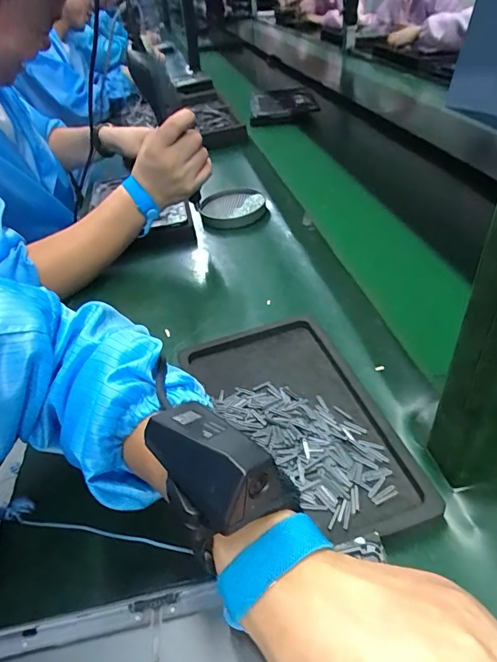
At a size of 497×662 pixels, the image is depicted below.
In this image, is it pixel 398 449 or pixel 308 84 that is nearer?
pixel 398 449

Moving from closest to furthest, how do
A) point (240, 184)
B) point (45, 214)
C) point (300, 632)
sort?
point (300, 632) → point (45, 214) → point (240, 184)

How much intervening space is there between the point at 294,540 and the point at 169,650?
9.5 centimetres

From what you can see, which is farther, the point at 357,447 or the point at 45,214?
the point at 45,214

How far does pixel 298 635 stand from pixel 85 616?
0.443ft

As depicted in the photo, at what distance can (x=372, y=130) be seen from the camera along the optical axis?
1.079 metres

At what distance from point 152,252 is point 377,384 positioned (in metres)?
0.418

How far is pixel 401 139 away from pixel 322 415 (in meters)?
0.807

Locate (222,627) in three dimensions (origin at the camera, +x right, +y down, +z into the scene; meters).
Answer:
(-0.014, 0.155, 0.226)

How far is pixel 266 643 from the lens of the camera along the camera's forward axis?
6.97 inches

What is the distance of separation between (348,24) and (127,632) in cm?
211.9

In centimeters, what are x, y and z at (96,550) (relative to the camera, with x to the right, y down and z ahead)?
(-11.8, 17.0, 33.7)

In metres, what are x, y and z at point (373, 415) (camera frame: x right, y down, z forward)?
(0.109, 0.074, 0.377)

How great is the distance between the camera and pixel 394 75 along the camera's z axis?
1.456m

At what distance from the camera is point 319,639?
6.38 inches

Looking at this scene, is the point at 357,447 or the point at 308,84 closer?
the point at 357,447

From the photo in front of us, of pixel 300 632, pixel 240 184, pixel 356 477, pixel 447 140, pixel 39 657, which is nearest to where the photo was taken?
pixel 300 632

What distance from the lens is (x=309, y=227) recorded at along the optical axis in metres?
0.671

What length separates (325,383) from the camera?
0.424 meters

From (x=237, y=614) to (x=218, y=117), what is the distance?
3.738 ft

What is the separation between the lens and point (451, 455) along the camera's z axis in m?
0.321

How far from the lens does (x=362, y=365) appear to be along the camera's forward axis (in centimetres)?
45.0

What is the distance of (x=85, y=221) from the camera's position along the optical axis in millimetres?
623
